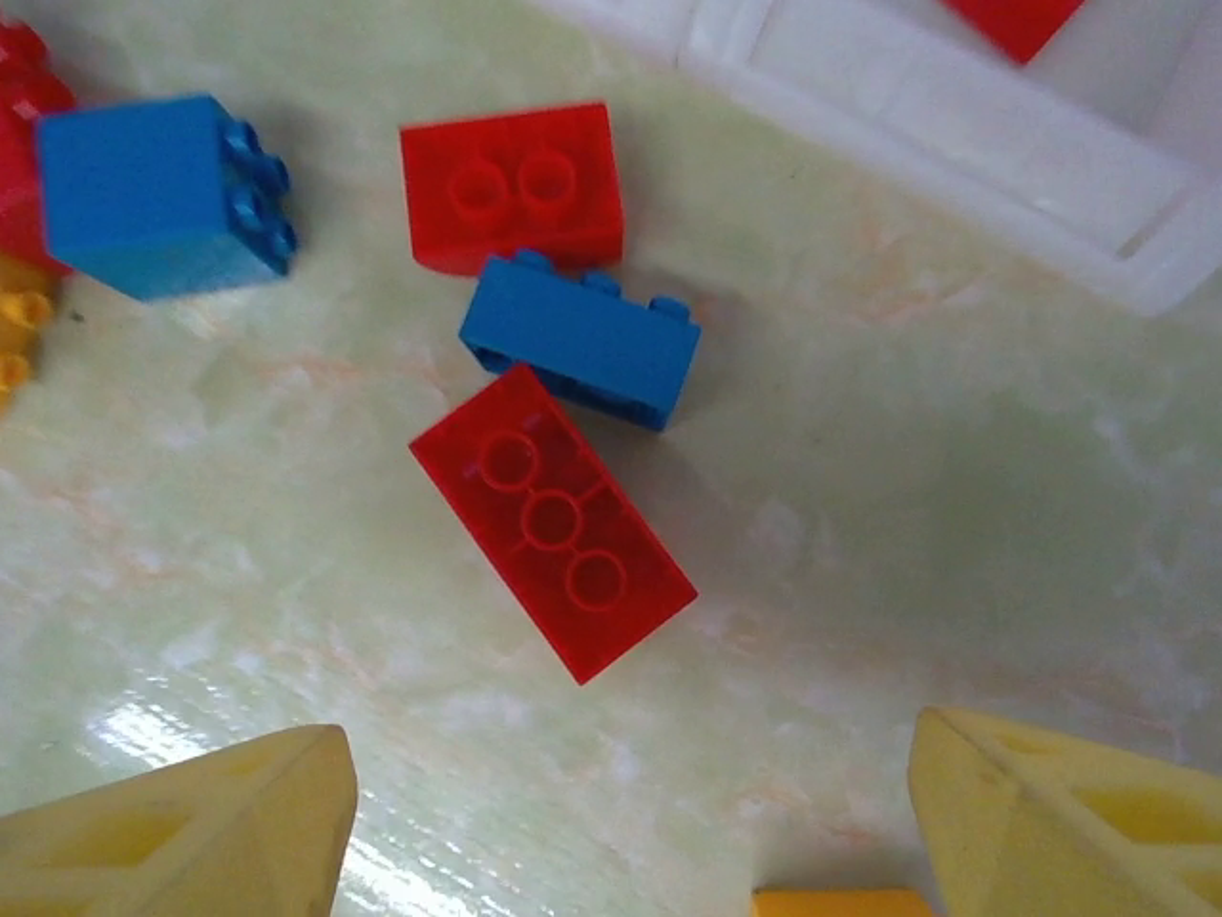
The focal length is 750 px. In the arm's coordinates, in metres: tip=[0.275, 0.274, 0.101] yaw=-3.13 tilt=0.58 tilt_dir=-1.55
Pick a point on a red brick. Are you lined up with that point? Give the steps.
Red brick: at (552, 520)
Spot straight below the gripper: (633, 664)
Error right in the image: about -0.017 m
Error up in the image: about 0.034 m
Image right, in the arm's axes = (cos(yaw), sin(yaw)) = (cos(-3.13), sin(-3.13)) = (-1.000, -0.012)
Image up, in the arm's axes = (-sin(yaw), cos(yaw)) = (0.012, -1.000)
Move = error right * image right + error up * image up = -0.017 * (-1.000, -0.012) + 0.034 * (0.012, -1.000) = (0.017, -0.034) m
New position = tip + move = (0.275, 0.274) + (0.017, -0.034) = (0.292, 0.240) m
Length of the move = sqrt(0.017^2 + (-0.034)^2) = 0.038 m
Lined up (within 0.02 m)? 0.038 >= 0.02, so no
